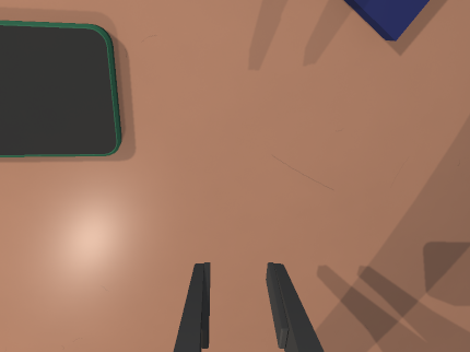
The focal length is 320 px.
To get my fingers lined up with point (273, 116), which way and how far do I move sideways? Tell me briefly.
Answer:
2.6 cm right, approximately.
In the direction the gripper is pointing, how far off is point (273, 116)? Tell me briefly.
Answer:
Point (273, 116) is 8.8 cm ahead.
